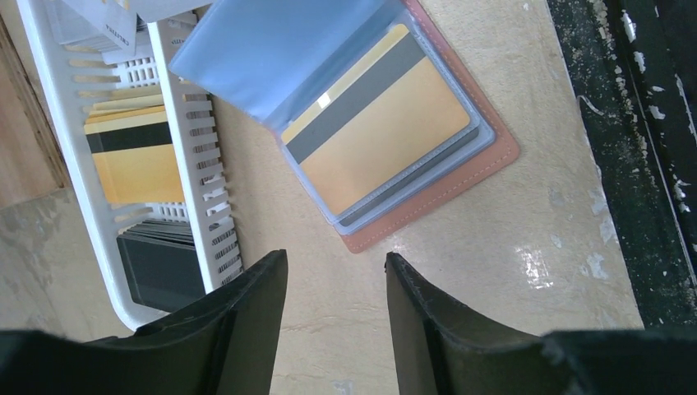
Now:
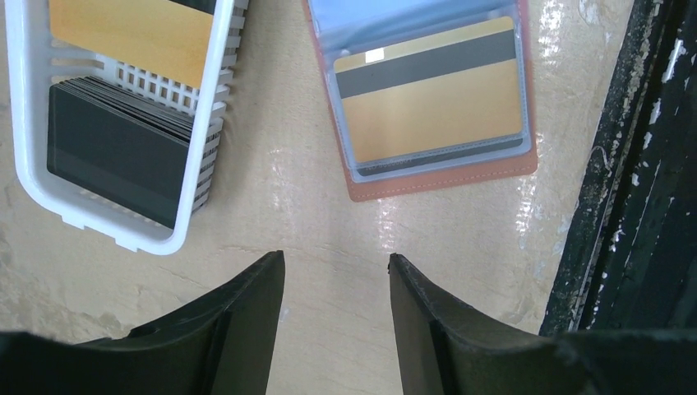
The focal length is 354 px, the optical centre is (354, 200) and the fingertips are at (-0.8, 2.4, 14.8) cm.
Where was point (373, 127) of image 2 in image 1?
[334, 178]
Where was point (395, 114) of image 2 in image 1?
[346, 158]
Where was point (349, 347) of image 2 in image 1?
out of view
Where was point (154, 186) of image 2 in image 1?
[191, 292]
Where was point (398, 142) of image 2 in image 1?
[361, 182]
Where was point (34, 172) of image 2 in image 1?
[123, 303]
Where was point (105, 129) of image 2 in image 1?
[152, 257]
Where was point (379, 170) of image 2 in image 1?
[357, 215]
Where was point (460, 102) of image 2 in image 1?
[397, 120]
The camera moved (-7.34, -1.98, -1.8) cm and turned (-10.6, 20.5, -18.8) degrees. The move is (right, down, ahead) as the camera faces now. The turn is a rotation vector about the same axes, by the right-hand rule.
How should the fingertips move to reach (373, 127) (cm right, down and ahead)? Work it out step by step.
Same point in image 1: (334, 178)
Lens distortion: small
Without the rotation = (334, 178) rotated by (10.6, -20.5, 18.8) degrees = (219, 78)
Parallax in x = 219 - 373 = -154 px
Pixels from centre = 219 - 354 = -135 px
Depth = (focal length * move right - pixels from centre * move ahead) / parallax = (354 * (-7.34) - (-135) * (-1.8)) / (-154) = (-2598.36 - 243) / (-154) = -2841.36 / (-154) = 18.5 cm
Right of the camera = (x - centre x) * depth / focal length = (373 - 354) * 18.5 / 354 = 1.0 cm
Down from the camera = (y - centre y) * depth / focal length = (127 - 200) * 18.5 / 354 = -3.8 cm
Offset = (right, down, depth) - fingertips = (1.0, -3.8, 18.5) - (-0.8, 2.4, 14.8) = (1.8, -6.2, 3.7) cm
Would closing now pinch that exact spot? no
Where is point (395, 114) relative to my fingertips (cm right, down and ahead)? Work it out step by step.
Same point in image 1: (346, 158)
Lens distortion: small
Without the rotation = (346, 158) rotated by (10.6, -20.5, 18.8) degrees = (239, 62)
Parallax in x = 239 - 395 = -156 px
Pixels from centre = 239 - 354 = -115 px
Depth = (focal length * move right - pixels from centre * move ahead) / parallax = (354 * (-7.34) - (-115) * (-1.8)) / (-156) = (-2598.36 - 207) / (-156) = -2805.36 / (-156) = 18.0 cm
Right of the camera = (x - centre x) * depth / focal length = (395 - 354) * 18.0 / 354 = 2.1 cm
Down from the camera = (y - centre y) * depth / focal length = (114 - 200) * 18.0 / 354 = -4.4 cm
Offset = (right, down, depth) - fingertips = (2.1, -4.4, 18.0) - (-0.8, 2.4, 14.8) = (2.9, -6.8, 3.2) cm
Would closing now pinch that exact spot? no
